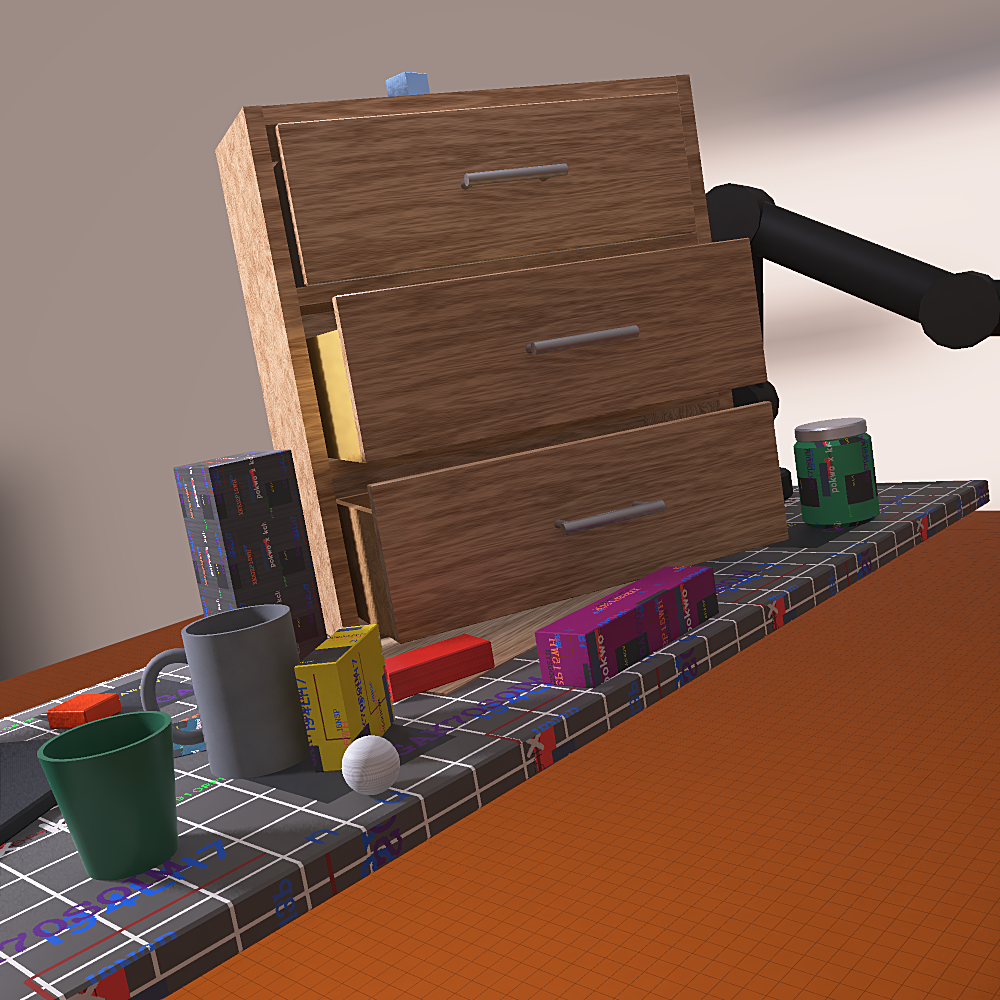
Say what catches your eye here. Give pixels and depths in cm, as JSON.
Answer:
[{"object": "cup", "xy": [116, 791], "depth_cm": 58.9}]

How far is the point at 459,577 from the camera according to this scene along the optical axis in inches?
37.05

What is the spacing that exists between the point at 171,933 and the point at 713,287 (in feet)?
2.414

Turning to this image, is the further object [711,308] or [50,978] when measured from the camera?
[711,308]

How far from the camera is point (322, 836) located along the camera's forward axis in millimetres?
614

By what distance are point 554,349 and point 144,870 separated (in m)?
0.524

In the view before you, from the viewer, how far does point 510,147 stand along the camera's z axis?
1.024 metres

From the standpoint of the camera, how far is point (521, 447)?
1.244 m

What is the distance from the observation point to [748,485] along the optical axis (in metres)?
1.051

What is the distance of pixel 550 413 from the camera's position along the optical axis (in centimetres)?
96.5

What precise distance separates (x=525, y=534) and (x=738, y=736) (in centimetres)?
220.4

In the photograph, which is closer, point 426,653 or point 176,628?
point 426,653

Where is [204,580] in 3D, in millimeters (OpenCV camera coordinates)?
(-247, 67, 907)

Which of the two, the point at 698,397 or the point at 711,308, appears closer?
the point at 711,308

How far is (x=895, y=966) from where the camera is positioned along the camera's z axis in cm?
187.6

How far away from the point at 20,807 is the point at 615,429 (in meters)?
0.790

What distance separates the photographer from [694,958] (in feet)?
6.547

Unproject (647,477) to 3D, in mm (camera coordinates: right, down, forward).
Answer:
(137, -21, 1007)
